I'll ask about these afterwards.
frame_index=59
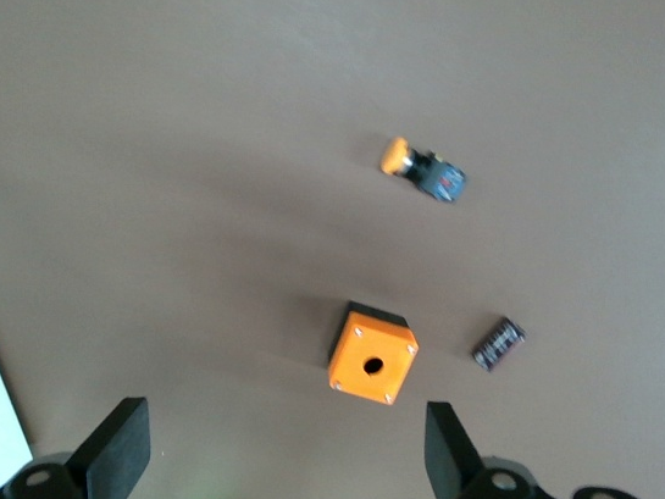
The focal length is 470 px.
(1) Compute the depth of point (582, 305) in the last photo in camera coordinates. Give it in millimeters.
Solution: The estimated depth of point (582, 305) in the last photo from the camera is 559 millimeters.
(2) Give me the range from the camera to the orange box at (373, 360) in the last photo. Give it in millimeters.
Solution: The distance from the camera to the orange box at (373, 360) in the last photo is 512 millimeters.
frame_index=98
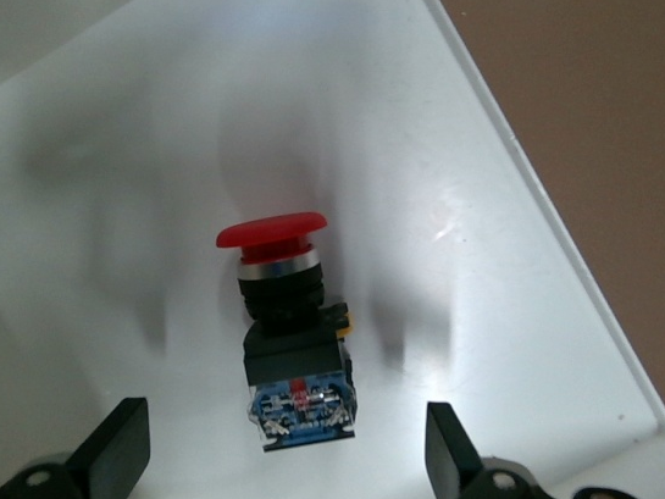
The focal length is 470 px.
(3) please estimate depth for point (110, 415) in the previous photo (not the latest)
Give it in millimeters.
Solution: In camera coordinates, point (110, 415) in the previous photo (not the latest) has a depth of 136 millimeters.
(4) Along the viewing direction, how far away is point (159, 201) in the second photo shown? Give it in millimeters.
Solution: The range from the camera to point (159, 201) in the second photo shown is 186 millimeters.
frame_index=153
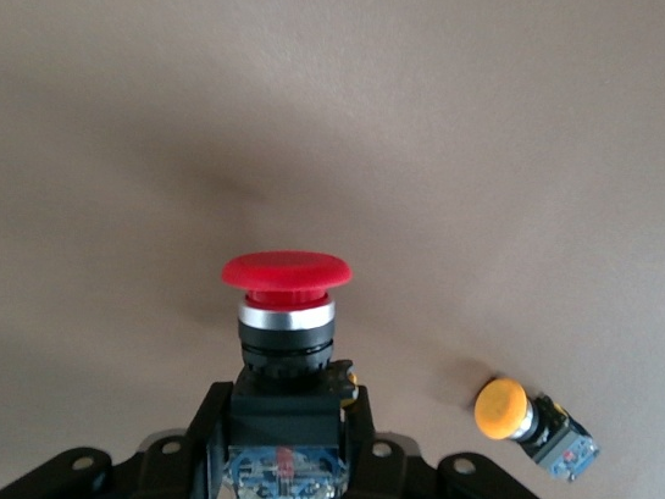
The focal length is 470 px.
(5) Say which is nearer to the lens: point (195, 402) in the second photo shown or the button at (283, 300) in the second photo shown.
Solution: Comparing point (195, 402) in the second photo shown and the button at (283, 300) in the second photo shown, the smaller distance from the camera belongs to the button at (283, 300) in the second photo shown.
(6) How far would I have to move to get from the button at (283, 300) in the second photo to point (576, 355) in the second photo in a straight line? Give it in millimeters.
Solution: distance from the button at (283, 300) in the second photo to point (576, 355) in the second photo is roughly 118 millimeters
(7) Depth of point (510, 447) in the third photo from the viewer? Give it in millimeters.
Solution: The depth at point (510, 447) in the third photo is 337 millimeters.
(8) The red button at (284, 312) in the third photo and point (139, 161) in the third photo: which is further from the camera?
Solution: Of the red button at (284, 312) in the third photo and point (139, 161) in the third photo, the more remote from the camera is point (139, 161) in the third photo.
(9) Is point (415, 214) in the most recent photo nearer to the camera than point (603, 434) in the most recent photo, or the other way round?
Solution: Between point (415, 214) in the most recent photo and point (603, 434) in the most recent photo, the nearer to the camera turns out to be point (415, 214) in the most recent photo.
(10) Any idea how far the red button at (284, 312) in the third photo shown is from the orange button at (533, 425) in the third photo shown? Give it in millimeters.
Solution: The segment joining the red button at (284, 312) in the third photo shown and the orange button at (533, 425) in the third photo shown has a length of 234 millimeters.
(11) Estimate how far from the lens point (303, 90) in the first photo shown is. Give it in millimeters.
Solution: The estimated depth of point (303, 90) in the first photo shown from the camera is 468 millimeters.
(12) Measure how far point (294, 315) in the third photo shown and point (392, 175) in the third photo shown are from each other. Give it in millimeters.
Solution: As the crow flies, point (294, 315) in the third photo shown to point (392, 175) in the third photo shown is 154 millimeters.
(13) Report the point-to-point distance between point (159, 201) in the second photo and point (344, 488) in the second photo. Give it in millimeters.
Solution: In the real scene, point (159, 201) in the second photo and point (344, 488) in the second photo are separated by 139 millimeters, point to point.
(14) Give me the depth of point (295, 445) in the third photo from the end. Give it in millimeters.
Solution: Point (295, 445) in the third photo from the end is at a depth of 602 millimeters.
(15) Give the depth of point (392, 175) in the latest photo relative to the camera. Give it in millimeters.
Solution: From where the picture was taken, point (392, 175) in the latest photo is about 266 millimeters away.
